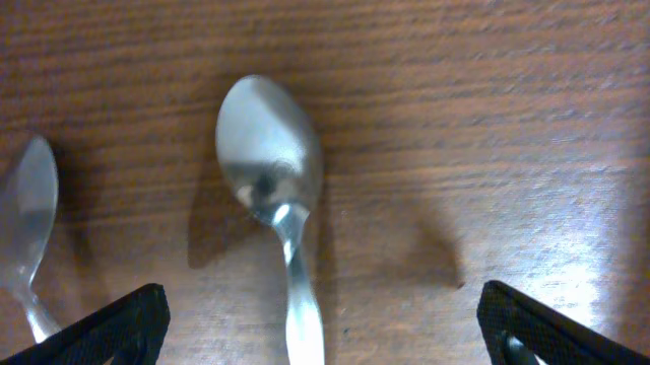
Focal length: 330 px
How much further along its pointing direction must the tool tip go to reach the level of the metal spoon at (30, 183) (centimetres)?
1.9 cm
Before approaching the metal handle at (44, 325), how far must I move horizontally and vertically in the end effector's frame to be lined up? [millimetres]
Left: 95 mm, down: 21 mm
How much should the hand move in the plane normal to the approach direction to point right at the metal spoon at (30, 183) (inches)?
Left: 3.5 in, up: 1.1 in
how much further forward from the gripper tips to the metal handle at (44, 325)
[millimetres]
8 mm
